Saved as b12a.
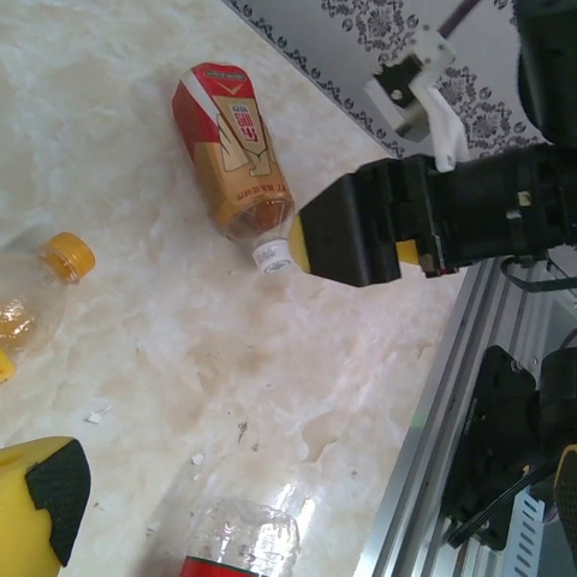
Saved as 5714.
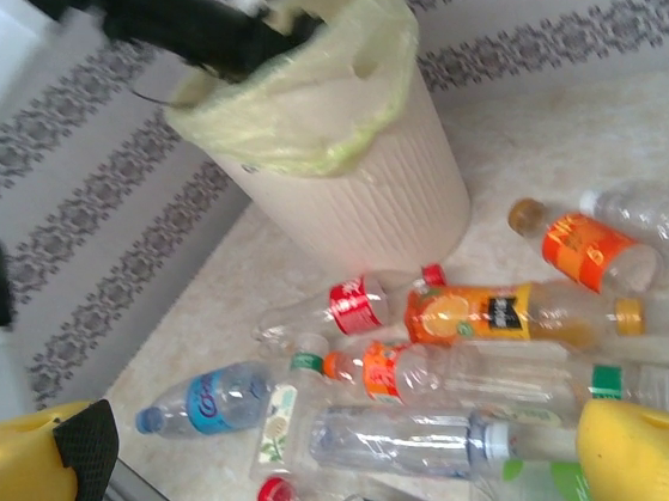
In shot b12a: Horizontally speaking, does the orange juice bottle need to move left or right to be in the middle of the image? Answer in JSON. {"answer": "right"}
